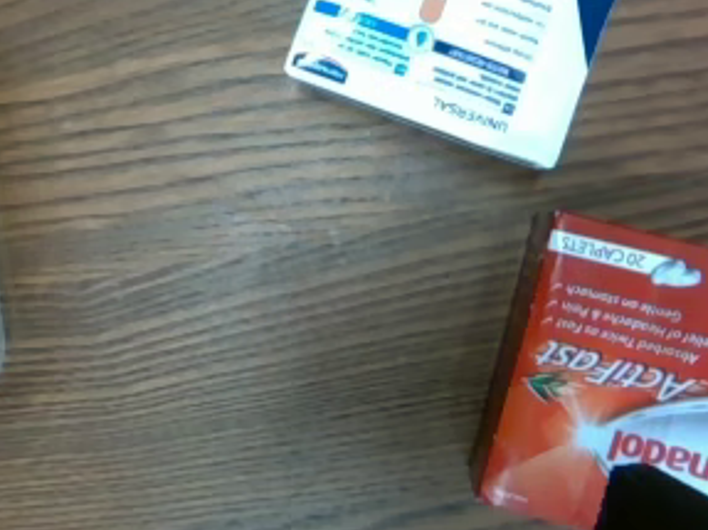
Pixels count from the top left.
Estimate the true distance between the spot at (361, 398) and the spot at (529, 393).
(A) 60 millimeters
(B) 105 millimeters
A

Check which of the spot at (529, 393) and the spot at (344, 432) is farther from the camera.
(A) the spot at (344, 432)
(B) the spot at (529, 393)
A

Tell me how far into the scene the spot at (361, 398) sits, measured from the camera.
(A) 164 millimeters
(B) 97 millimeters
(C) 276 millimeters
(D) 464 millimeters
C

